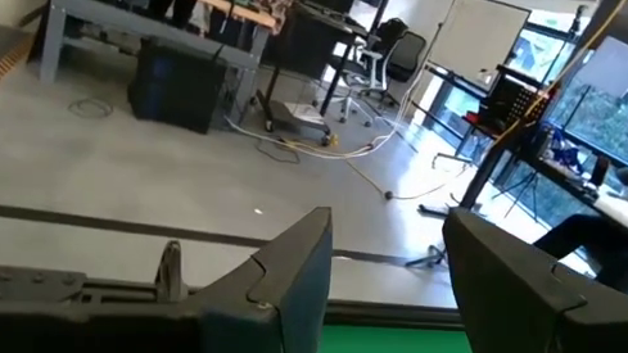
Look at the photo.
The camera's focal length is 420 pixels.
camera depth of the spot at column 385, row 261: 2.2 m.
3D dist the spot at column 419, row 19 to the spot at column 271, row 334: 4.8 m.
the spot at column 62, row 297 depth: 0.3 m.
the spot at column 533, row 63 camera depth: 3.5 m.
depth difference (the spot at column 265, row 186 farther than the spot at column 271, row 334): 2.3 m.
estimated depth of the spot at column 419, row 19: 4.4 m.
